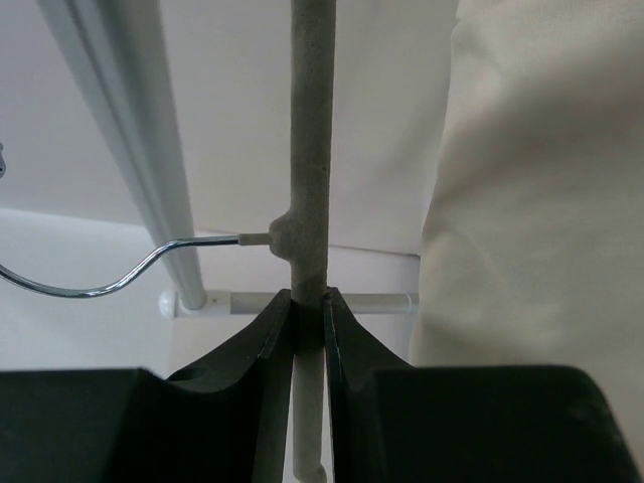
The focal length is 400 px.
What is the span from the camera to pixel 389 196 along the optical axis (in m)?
0.59

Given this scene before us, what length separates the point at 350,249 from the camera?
0.97 meters

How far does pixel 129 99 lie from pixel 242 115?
1.060 feet

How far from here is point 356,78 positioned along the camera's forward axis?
0.32 metres

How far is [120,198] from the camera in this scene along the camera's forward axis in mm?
681

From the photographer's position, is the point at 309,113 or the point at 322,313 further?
the point at 322,313

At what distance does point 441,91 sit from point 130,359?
77.9cm

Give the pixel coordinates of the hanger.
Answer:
[308, 151]

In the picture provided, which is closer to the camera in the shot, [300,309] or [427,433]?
[427,433]

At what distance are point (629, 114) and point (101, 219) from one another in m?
0.88

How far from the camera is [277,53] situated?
11.94 inches

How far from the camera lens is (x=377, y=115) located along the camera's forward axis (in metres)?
0.37

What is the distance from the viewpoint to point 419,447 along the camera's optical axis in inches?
1.17

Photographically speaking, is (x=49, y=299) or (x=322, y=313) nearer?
(x=322, y=313)

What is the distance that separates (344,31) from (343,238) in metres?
0.62

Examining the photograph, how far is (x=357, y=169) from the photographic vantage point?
0.50 metres

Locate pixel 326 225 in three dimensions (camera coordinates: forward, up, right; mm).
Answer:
(125, 6, 1)

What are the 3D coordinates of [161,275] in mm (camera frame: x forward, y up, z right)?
(853, -66, -349)
